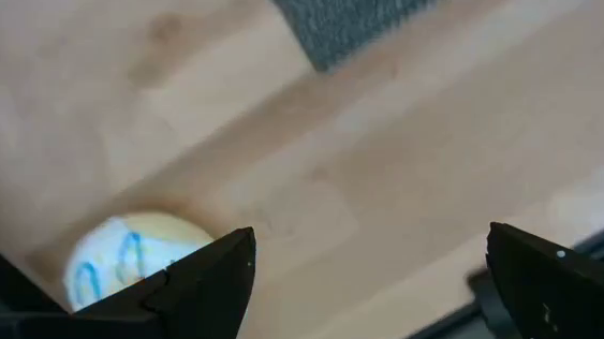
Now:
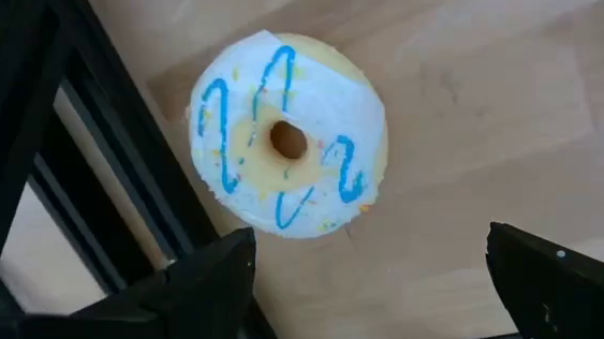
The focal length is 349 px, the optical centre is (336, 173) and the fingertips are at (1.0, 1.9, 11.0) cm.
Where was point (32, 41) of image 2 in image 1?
out of view
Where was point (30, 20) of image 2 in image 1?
out of view
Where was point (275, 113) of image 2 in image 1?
[136, 278]
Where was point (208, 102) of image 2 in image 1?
[81, 279]
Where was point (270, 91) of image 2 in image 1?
[128, 265]
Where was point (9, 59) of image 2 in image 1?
out of view
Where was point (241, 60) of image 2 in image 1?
[100, 249]
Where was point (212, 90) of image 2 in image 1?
[83, 270]
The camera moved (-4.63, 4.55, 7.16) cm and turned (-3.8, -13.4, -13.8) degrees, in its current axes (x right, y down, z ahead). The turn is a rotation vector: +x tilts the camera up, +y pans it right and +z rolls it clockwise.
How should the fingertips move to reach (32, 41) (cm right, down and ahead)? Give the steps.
In image 1: out of view, so can't triangulate
Depth by eye ≈ 14.2 cm
Right of the camera ≈ -12.6 cm
Down from the camera ≈ -5.5 cm
From the fingertips = (right, down, depth) - fingertips = (-12.6, -5.5, 14.2) - (1.0, 1.9, 11.0) = (-13.6, -7.4, 3.2) cm
Would closing now pinch that exact spot? no
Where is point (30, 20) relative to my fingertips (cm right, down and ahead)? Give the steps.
In image 1: out of view, so can't triangulate
Depth by eye ≈ 14.4 cm
Right of the camera ≈ -12.8 cm
Down from the camera ≈ -6.4 cm
From the fingertips = (right, down, depth) - fingertips = (-12.8, -6.4, 14.4) - (1.0, 1.9, 11.0) = (-13.8, -8.3, 3.4) cm
Would closing now pinch that exact spot? no
